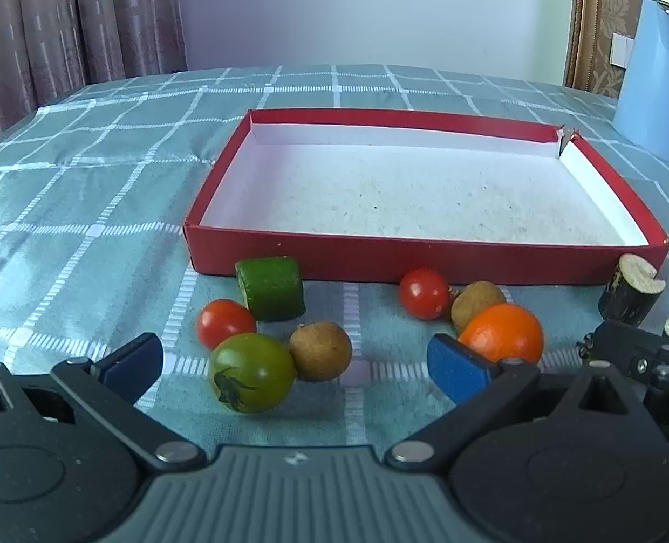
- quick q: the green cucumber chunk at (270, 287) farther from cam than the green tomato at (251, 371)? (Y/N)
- Y
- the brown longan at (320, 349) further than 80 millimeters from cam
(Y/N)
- Y
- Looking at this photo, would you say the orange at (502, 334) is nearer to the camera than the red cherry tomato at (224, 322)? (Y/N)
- Y
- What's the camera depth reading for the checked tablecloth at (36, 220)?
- 255 millimeters
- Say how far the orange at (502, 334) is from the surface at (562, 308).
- 92 millimeters
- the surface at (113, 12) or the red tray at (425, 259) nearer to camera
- The red tray at (425, 259)
